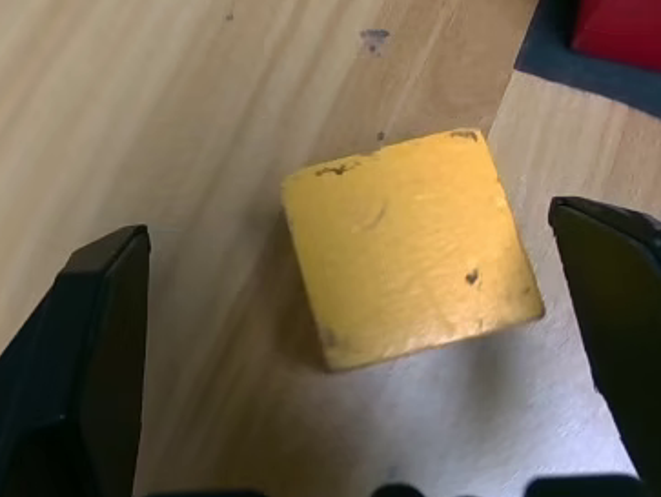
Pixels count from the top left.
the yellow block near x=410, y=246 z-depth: 132 millimetres
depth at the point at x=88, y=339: 87 millimetres
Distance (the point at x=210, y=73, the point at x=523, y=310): 98 millimetres
